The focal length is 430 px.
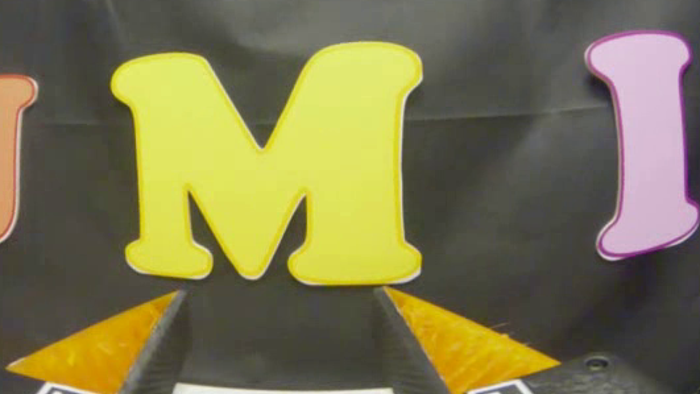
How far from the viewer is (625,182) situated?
0.41 meters

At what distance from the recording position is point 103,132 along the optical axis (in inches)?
16.88

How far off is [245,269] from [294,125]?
7.46 inches

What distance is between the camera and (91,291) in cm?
46.7

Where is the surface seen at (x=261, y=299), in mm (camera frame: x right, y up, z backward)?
(-96, -137, -467)

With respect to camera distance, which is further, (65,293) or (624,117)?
(65,293)

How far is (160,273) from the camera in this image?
0.46m

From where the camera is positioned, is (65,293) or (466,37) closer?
(466,37)

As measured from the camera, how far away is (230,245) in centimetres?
45.1

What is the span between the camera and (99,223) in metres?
0.45

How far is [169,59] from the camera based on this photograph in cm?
40.4

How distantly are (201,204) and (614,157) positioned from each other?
1.534 feet

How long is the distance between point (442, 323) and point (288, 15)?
1.288 feet

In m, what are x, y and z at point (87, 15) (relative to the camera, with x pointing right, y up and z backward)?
(-0.322, 0.243, -0.398)

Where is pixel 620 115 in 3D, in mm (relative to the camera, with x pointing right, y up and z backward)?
(312, 82, -402)

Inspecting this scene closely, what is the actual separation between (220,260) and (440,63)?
341mm

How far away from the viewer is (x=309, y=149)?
1.397 ft

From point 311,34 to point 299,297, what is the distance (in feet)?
1.07

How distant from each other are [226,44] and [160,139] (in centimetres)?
14.0

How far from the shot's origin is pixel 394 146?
42.6 cm
